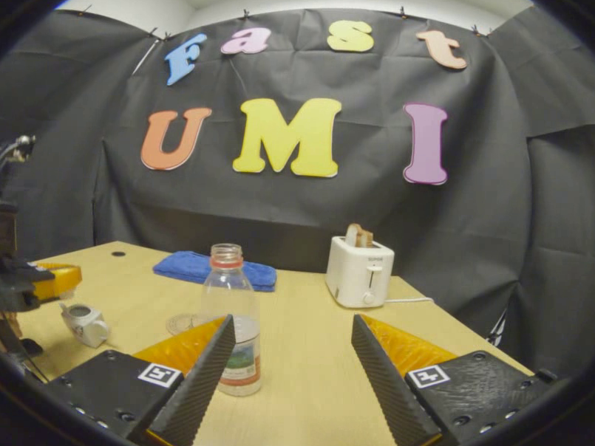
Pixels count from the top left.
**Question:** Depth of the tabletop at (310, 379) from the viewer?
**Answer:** 10.3 inches.

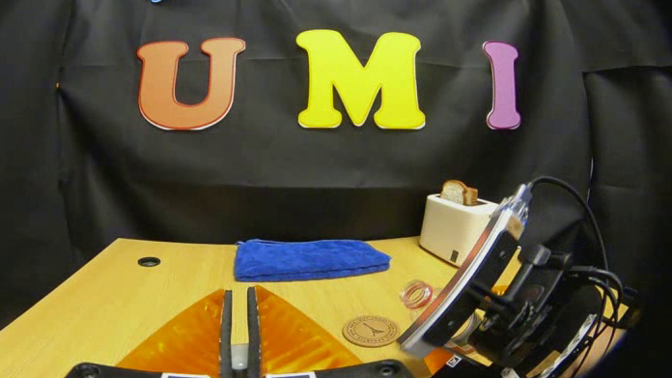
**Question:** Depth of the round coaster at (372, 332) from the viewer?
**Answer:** 16.7 inches.

